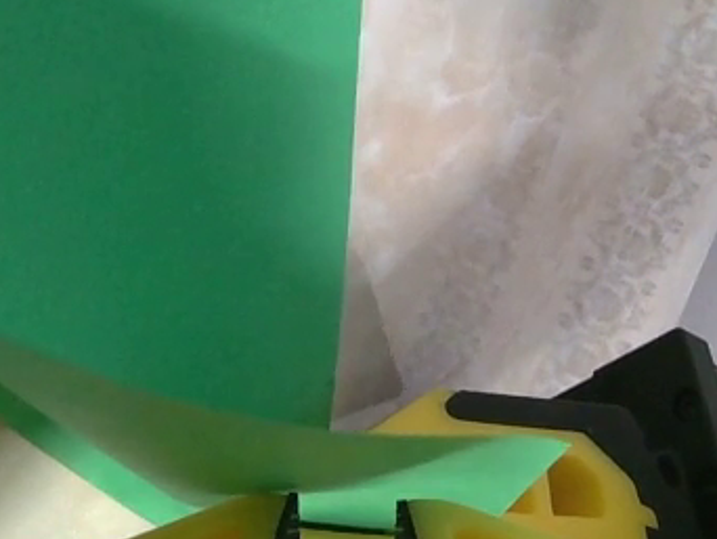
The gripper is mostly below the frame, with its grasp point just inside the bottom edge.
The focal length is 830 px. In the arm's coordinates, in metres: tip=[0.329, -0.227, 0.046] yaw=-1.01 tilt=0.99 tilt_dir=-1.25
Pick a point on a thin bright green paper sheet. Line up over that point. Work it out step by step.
Thin bright green paper sheet: at (24, 3)
Where the gripper would land: (315, 515)
Offset right in the image ≈ -0.005 m
Offset up in the image ≈ 0.058 m
Image right, in the arm's axes = (cos(yaw), sin(yaw)) = (cos(-1.01), sin(-1.01)) = (0.532, -0.847)
Image up, in the arm's axes = (-sin(yaw), cos(yaw)) = (0.847, 0.532)
Move = offset right × image right + offset up × image up = -0.005 × (0.532, -0.847) + 0.058 × (0.847, 0.532) = (0.046, 0.035) m
Target = tip + move = (0.329, -0.227) + (0.046, 0.035) = (0.375, -0.192) m
Distance to move = √(0.046² + 0.035²) = 0.058 m
Lined up before the move (within 0.02 m)? 0.058 ≥ 0.02, so no
